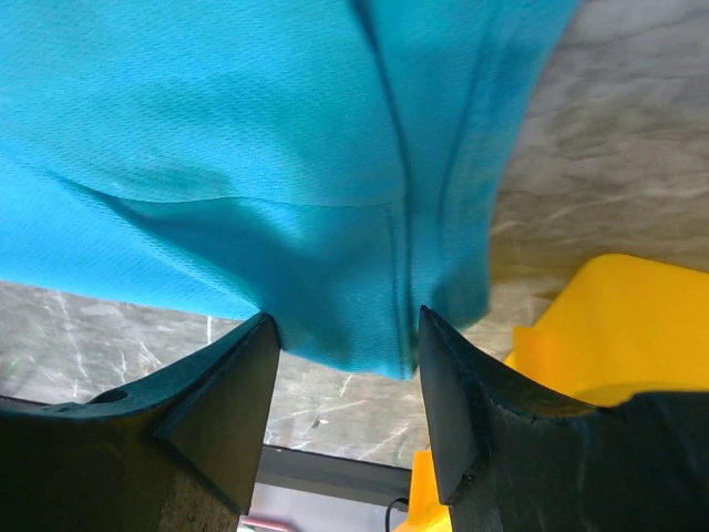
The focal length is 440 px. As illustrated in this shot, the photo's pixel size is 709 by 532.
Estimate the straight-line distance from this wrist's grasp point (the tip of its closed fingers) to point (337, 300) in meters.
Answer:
0.008

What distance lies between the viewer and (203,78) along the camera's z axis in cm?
10.8

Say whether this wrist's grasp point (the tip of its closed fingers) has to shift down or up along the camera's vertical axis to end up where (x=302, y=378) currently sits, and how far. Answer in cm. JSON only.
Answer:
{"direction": "down", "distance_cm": 4.5}

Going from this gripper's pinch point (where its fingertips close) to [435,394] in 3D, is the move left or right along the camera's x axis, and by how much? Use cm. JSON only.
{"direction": "right", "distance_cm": 2.4}

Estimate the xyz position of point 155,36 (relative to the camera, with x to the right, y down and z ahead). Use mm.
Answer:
(-49, -54, 102)

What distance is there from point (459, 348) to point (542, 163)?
0.053 meters

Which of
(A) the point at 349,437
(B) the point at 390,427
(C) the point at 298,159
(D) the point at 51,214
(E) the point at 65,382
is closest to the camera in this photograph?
(C) the point at 298,159

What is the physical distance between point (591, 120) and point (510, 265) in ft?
0.179

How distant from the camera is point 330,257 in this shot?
0.465 feet

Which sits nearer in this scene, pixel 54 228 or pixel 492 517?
pixel 492 517

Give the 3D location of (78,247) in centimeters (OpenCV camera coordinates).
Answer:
(-10.4, -0.6, 15.7)

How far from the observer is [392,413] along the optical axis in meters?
0.256

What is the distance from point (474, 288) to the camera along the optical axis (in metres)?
0.147

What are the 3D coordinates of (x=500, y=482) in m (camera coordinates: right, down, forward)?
(0.020, 0.032, 0.063)

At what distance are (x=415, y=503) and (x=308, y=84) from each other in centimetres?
22.3

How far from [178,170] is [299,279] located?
0.051 m

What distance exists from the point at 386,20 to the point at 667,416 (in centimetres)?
8.8

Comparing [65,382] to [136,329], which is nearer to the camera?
[136,329]

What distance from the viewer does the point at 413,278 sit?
0.144 metres

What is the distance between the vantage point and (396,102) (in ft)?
0.342

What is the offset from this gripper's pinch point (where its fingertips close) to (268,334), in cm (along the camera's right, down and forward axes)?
(-2.3, 0.3, -1.9)

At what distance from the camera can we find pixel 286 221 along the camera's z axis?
0.135 meters

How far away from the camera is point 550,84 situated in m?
0.097

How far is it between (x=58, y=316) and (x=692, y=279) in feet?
0.942

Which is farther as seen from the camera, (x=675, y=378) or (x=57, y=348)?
(x=57, y=348)

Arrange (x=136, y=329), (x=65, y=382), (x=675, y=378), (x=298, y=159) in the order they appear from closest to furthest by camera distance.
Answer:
(x=675, y=378), (x=298, y=159), (x=136, y=329), (x=65, y=382)

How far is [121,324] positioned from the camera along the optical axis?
0.230m
